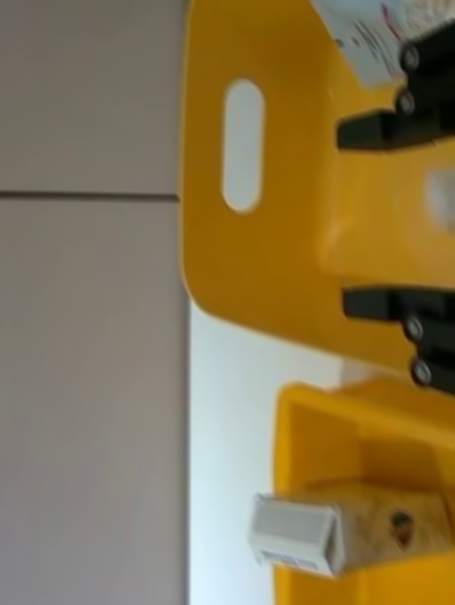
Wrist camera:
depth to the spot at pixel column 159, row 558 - 58.9 centimeters.
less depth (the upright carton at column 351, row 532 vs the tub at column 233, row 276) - The upright carton.
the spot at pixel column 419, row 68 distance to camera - 13.9 centimeters.
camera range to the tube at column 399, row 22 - 31.9 centimeters.
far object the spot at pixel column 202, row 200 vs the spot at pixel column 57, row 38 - The spot at pixel column 57, row 38.
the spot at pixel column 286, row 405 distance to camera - 37.5 centimeters.
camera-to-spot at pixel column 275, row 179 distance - 39.9 centimeters.
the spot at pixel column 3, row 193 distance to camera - 44.3 centimeters.
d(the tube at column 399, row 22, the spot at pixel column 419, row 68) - 21.0 centimeters.
